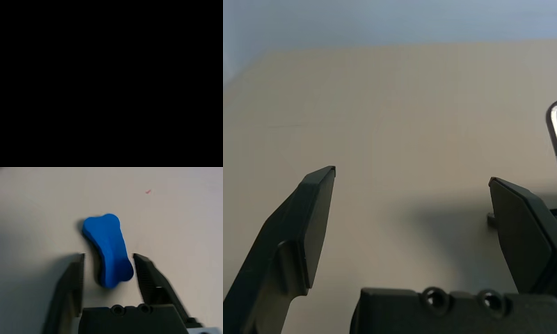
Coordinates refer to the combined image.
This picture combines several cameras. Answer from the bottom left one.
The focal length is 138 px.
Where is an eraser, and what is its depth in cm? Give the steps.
Location: (108, 251)
Edge pixels: (97, 216), (116, 285)
Apparent size = √((116 − 97)² + (285 − 216)²) = 72 px
Real size ≈ 7.7 cm
Distance from the camera = focal length × real size / apparent size = 138 × 7.7 / 72 = 14.8 cm
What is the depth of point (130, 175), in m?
0.193
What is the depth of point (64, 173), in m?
0.166
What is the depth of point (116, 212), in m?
0.173
